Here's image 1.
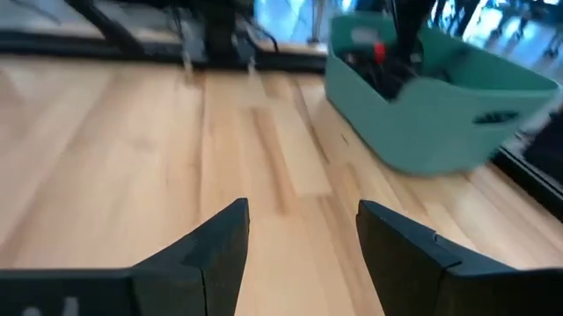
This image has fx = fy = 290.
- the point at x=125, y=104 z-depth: 36.5 centimeters
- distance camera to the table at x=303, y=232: 25.0 centimeters
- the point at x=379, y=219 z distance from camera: 8.8 centimeters
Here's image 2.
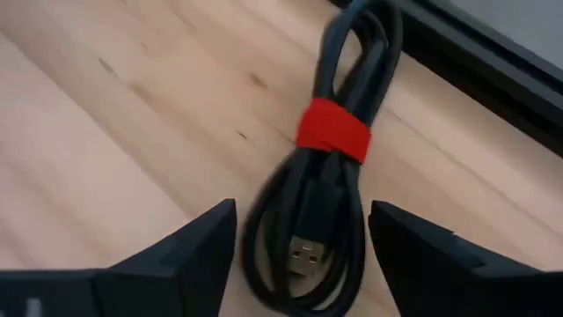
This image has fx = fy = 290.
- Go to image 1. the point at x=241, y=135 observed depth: 34.8 centimeters
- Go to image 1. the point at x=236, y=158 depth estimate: 31.4 centimeters
